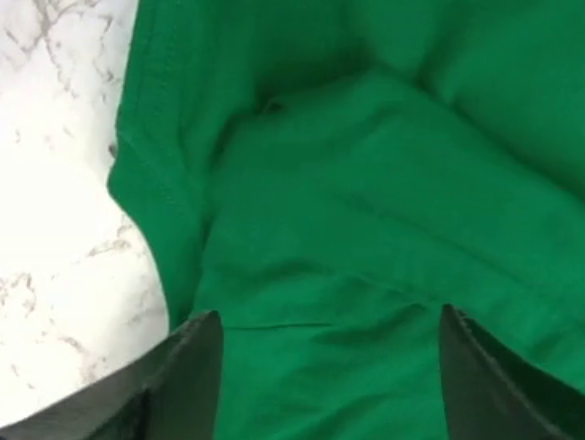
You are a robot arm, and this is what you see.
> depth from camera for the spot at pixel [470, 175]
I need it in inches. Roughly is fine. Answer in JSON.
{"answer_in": 8}
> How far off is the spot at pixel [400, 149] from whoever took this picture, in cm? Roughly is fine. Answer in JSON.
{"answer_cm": 21}
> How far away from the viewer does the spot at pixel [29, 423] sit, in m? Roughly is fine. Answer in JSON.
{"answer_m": 0.08}
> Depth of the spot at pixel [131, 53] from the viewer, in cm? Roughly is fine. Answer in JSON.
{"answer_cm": 19}
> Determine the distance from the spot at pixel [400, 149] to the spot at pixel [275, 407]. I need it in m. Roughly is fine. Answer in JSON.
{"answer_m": 0.13}
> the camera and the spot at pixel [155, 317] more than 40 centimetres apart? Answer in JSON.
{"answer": false}
